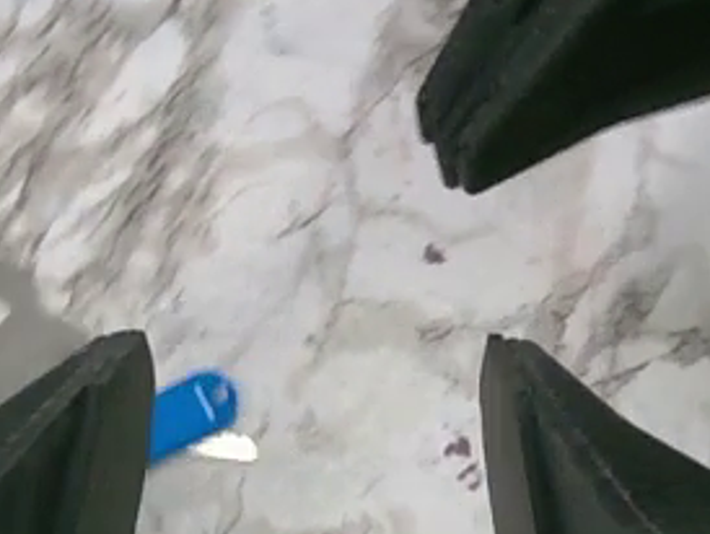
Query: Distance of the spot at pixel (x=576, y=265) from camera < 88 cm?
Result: yep
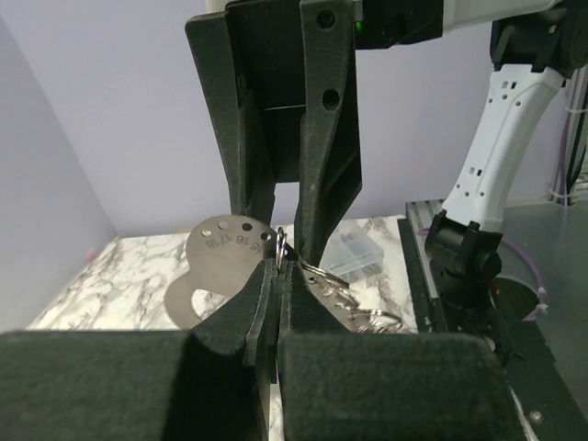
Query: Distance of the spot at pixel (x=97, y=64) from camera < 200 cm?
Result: yep
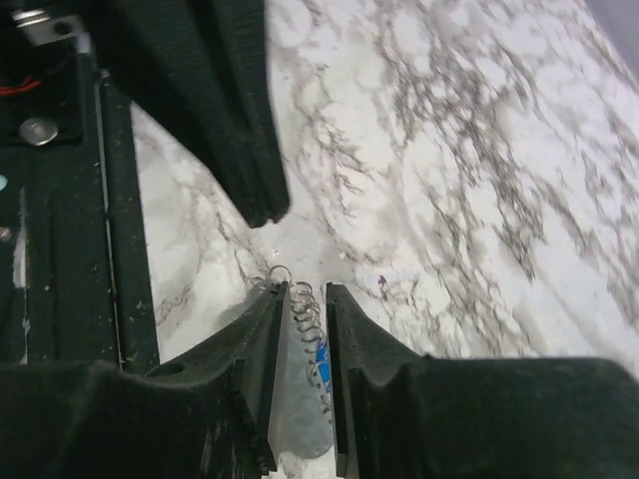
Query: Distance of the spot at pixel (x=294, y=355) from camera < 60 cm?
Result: yep
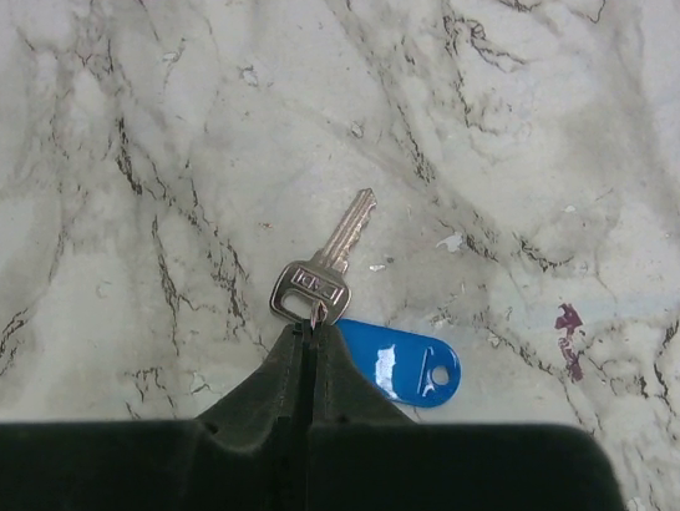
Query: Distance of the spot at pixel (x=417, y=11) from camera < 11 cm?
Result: nope
